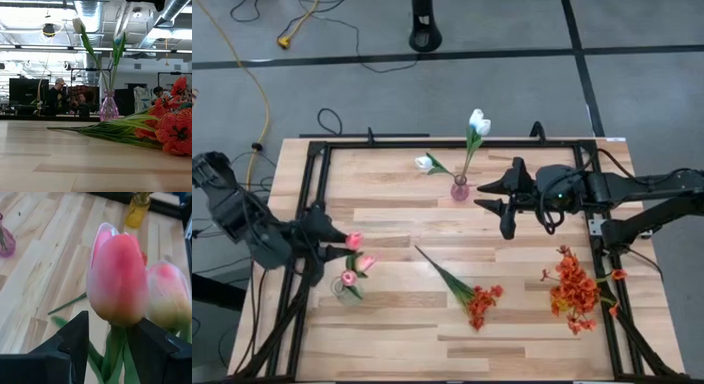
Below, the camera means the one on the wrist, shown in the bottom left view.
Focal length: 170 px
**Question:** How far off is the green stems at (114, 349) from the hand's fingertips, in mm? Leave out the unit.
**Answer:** 19

